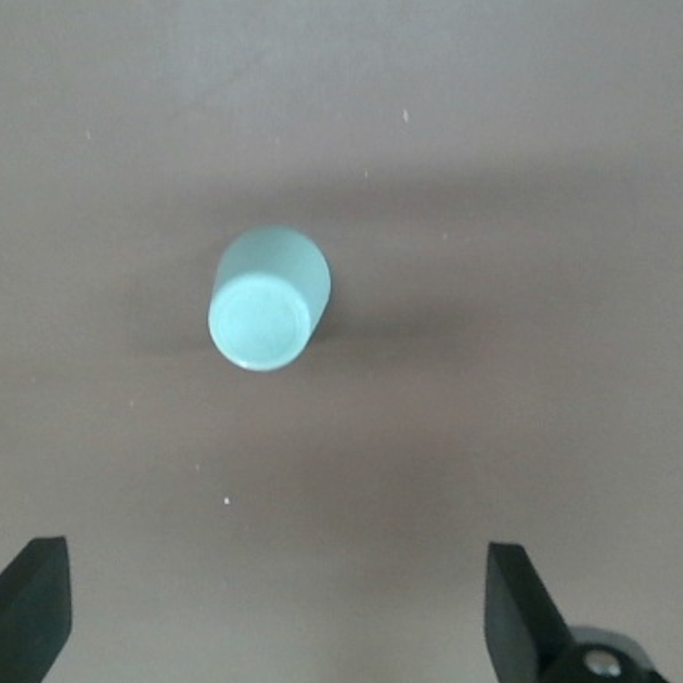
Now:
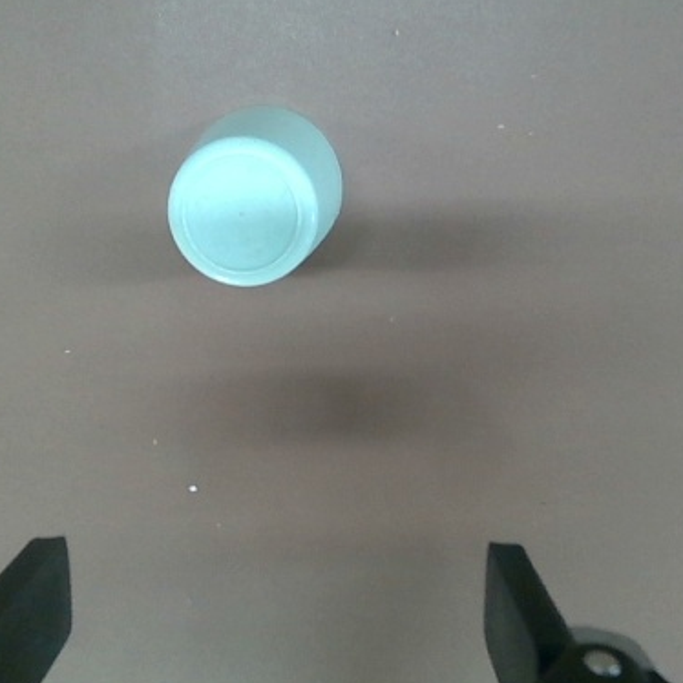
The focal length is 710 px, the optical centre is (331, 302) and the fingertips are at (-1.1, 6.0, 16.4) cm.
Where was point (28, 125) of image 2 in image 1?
[97, 242]
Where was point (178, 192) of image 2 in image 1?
[214, 310]
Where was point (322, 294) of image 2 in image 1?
[320, 367]
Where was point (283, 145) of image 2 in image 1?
[284, 272]
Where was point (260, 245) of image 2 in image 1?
[270, 343]
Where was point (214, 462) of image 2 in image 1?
[238, 486]
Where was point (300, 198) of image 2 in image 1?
[297, 312]
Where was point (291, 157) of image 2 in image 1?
[290, 285]
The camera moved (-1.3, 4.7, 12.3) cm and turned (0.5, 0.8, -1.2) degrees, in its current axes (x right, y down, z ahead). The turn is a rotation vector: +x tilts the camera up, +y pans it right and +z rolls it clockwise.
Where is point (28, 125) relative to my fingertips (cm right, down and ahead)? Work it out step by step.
Same point in image 1: (97, 242)
Lens distortion: small
With the camera's turn undone = (97, 242) rotated by (-0.5, -0.8, 1.2) degrees = (87, 243)
Disparity in y = 243 - 125 = 118 px
Pixels from centre = 243 - 302 = -59 px
Depth = (focal length × move down - pixels from centre × move ahead) / disparity = (710 × 4.7 - (-59) × 12.3) / 118 = (3337 - (-725.7)) / 118 = 4062.7 / 118 = 34.4 cm
Right of the camera ≈ -14.9 cm
Down from the camera ≈ -8.7 cm
Offset = (right, down, depth) - fingertips = (-14.9, -8.7, 34.4) - (-1.1, 6.0, 16.4) = (-13.8, -14.7, 18.0) cm
Would closing now pinch that exact spot? no
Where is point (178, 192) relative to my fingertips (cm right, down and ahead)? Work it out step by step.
Same point in image 1: (214, 310)
Lens distortion: small
With the camera's turn undone = (214, 310) rotated by (-0.5, -0.8, 1.2) degrees = (204, 314)
Disparity in y = 314 - 192 = 122 px
Pixels from centre = 314 - 302 = 12 px
Depth = (focal length × move down - pixels from centre × move ahead) / disparity = (710 × 4.7 - 12 × 12.3) / 122 = (3337 - 147.6) / 122 = 3189.4 / 122 = 26.1 cm
Right of the camera = (x - centre x) × depth / focal length = (178 - 331) × 26.1 / 710 = -5.6 cm
Down from the camera = (y - centre y) × depth / focal length = (192 - 302) × 26.1 / 710 = -4.0 cm
Offset = (right, down, depth) - fingertips = (-5.6, -4.0, 26.1) - (-1.1, 6.0, 16.4) = (-4.5, -10.0, 9.7) cm
Would closing now pinch that exact spot? no
